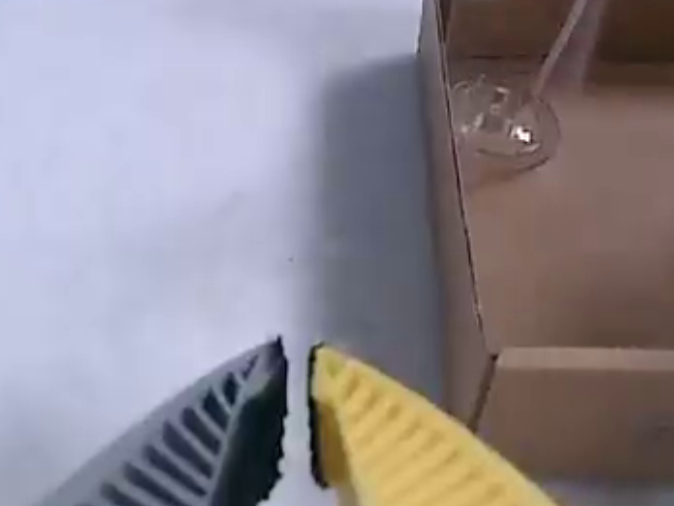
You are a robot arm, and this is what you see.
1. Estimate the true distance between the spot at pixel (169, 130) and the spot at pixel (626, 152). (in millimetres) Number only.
144
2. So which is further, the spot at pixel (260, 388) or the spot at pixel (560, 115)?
spot at pixel (560, 115)
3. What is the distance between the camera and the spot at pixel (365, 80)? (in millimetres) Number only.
292
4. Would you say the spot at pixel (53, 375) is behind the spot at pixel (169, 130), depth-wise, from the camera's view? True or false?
false
